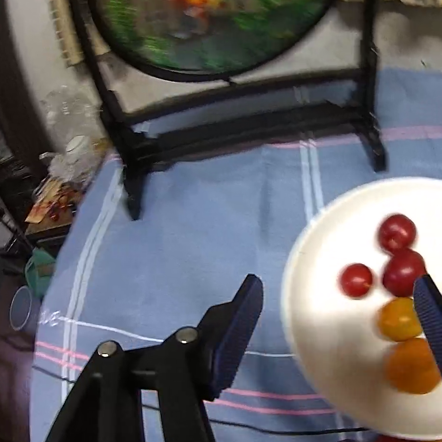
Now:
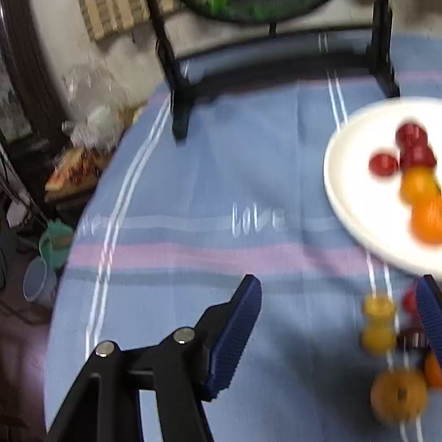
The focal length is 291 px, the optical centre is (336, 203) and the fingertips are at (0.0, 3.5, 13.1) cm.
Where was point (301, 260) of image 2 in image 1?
[258, 406]
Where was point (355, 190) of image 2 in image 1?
[323, 316]
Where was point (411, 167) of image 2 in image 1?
[393, 284]
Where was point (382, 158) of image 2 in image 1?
[357, 272]
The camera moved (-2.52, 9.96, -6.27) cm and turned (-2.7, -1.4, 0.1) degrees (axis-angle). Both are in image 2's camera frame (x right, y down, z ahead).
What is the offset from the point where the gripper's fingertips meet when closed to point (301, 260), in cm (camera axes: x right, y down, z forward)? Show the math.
Same point in image 1: (258, 406)
Lens distortion: too large to triangulate
Estimated depth ~ 26.0 cm
Right of the camera = (x - centre x) * depth / focal length = (301 - 336) * 26.0 / 291 = -3.1 cm
Down from the camera = (y - centre y) * depth / focal length = (260 - 203) * 26.0 / 291 = 5.1 cm
From the fingertips = (right, down, depth) - fingertips = (-3.1, 5.1, 26.0) - (0.0, 3.5, 13.1) = (-3.1, 1.6, 12.9) cm
Would the fingertips close on that exact spot? no
